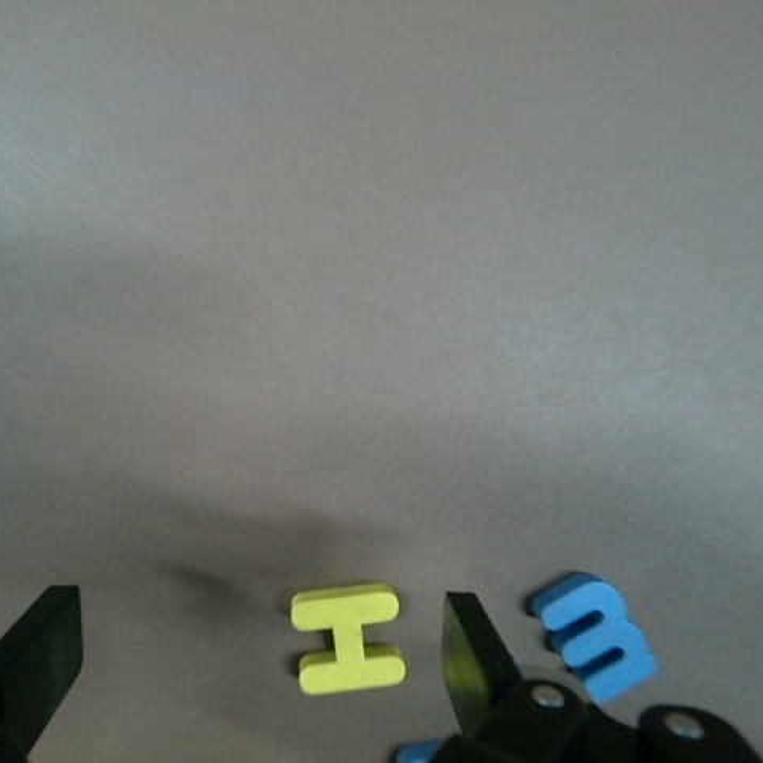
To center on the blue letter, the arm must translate right.
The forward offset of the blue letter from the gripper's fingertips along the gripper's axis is 17 mm.
